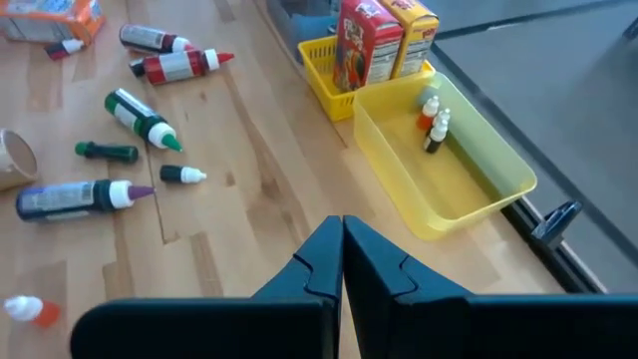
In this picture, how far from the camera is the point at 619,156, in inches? 61.4 in
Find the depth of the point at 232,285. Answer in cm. 30.5 cm
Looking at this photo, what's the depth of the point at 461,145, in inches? 15.6 in
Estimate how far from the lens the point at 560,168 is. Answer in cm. 150.0 cm
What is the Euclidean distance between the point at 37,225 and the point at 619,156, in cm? 215.8 cm
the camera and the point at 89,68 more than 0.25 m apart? yes
